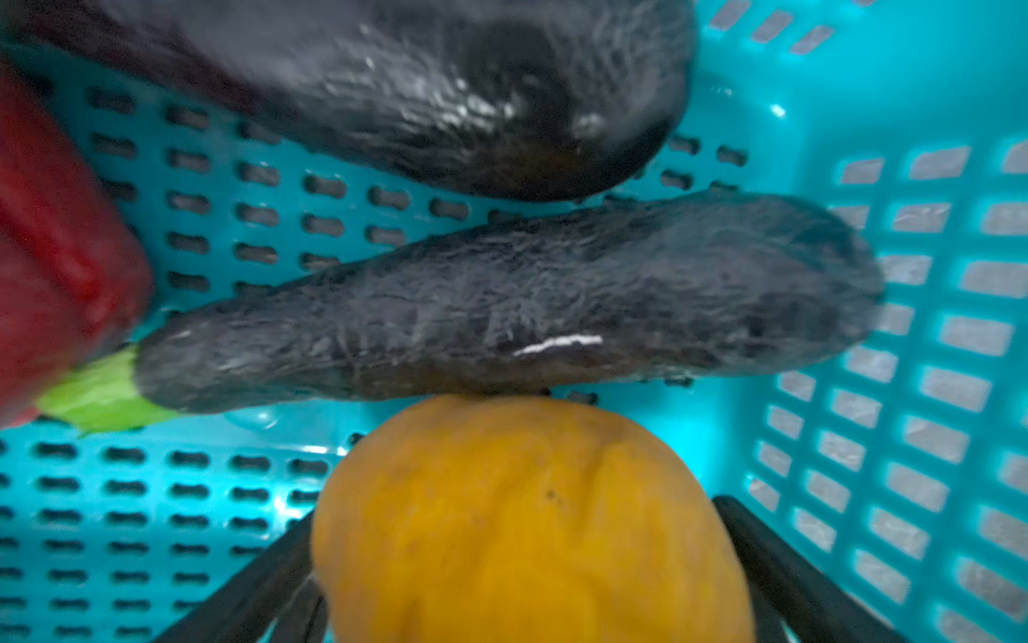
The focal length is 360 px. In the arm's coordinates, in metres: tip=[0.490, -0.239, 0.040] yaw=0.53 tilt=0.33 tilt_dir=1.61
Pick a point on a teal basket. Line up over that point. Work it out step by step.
Teal basket: pixel (862, 103)
Where the gripper would land: (507, 480)
Gap right in the image ≈ 0.081 m
Gap up in the image ≈ 0.097 m
Image right, in the arm's axes = (cos(yaw), sin(yaw)) = (cos(0.53), sin(0.53)) = (0.863, 0.506)
Image up, in the arm's axes = (-sin(yaw), cos(yaw)) = (-0.506, 0.863)
Move = gap right × image right + gap up × image up = 0.081 × (0.863, 0.506) + 0.097 × (-0.506, 0.863) = (0.021, 0.125) m
Target = tip + move = (0.490, -0.239) + (0.021, 0.125) = (0.511, -0.114) m
Length of the move = √(0.021² + 0.125²) = 0.127 m
Lined up before moving (within 0.02 m)? 0.127 ≥ 0.02, so no
